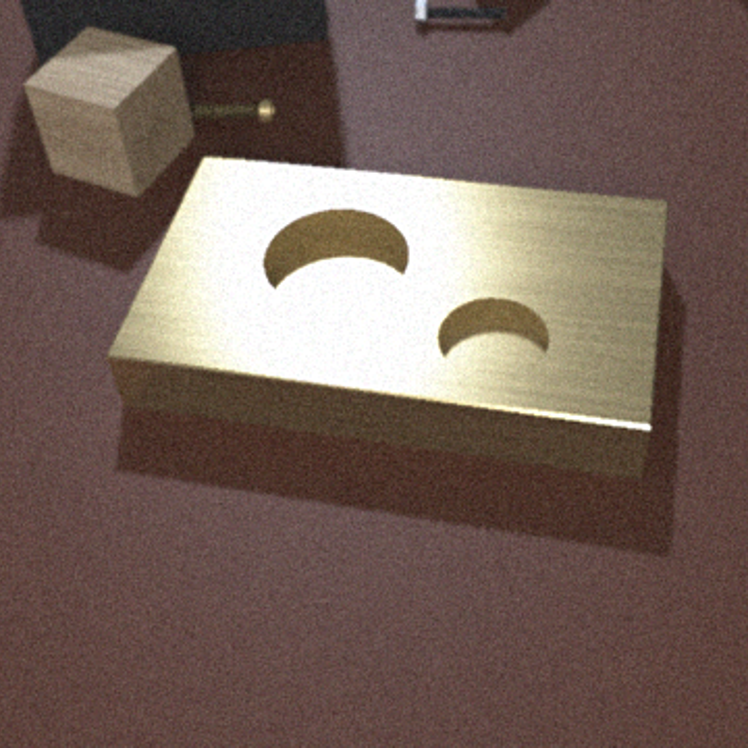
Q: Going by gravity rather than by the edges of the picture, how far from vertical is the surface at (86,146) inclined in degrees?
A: 0
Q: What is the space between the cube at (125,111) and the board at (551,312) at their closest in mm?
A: 21
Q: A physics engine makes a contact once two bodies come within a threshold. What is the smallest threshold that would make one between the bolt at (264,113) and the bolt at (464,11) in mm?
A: 56
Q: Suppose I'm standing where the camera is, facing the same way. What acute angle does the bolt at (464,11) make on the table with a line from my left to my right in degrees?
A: 7
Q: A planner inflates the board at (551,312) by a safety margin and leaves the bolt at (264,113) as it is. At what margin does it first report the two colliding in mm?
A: 34
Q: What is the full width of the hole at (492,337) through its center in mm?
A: 23
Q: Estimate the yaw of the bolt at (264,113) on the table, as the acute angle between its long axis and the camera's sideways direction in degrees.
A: 3
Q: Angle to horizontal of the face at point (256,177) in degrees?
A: 0
